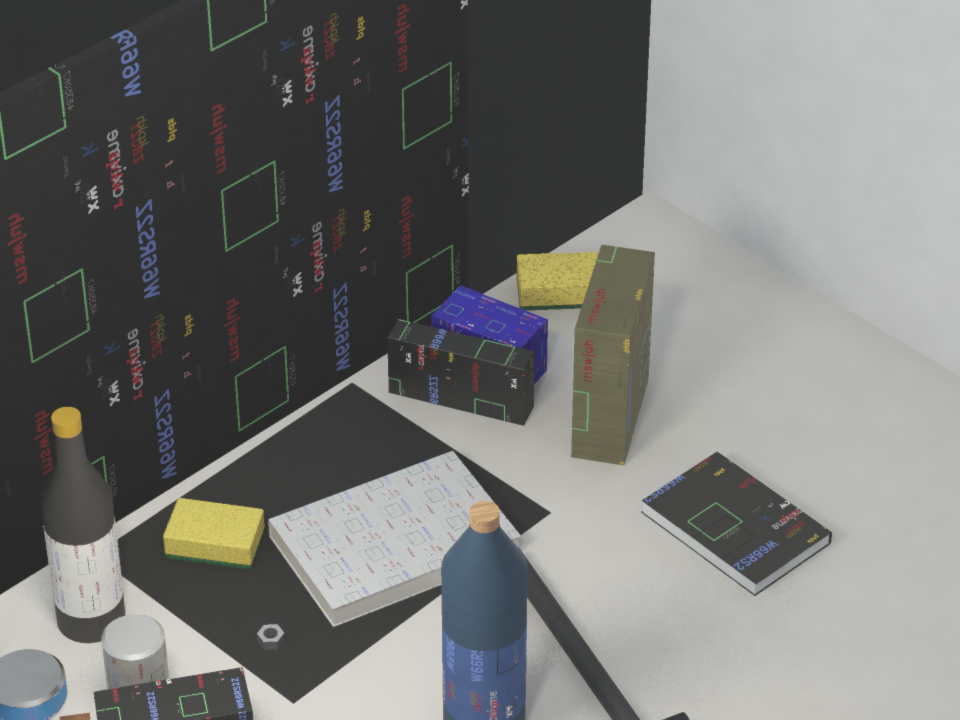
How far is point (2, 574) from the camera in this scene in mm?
3839

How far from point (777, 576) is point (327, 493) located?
528 millimetres

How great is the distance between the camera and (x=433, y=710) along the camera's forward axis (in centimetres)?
314.0

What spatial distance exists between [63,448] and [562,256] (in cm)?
83.9

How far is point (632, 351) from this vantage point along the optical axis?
3.342 meters

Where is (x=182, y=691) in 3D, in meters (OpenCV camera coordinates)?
(-0.307, 0.342, 3.021)

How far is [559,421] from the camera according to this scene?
11.443 feet

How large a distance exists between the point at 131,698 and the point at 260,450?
1.661 ft

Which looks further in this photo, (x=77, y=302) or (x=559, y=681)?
(x=77, y=302)

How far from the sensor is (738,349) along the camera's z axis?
3.587 meters

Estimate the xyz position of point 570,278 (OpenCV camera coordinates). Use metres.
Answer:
(0.112, -0.101, 3.629)

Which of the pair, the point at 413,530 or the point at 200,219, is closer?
the point at 413,530

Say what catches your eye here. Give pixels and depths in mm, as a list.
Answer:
- bottle (80,537): 3109 mm
- book (736,523): 3329 mm

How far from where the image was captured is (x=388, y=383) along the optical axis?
3.515 metres

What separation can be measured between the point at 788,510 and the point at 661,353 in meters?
0.324

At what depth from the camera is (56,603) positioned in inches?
125.93

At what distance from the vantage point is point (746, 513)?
3.341m

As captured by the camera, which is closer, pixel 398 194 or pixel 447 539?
pixel 447 539
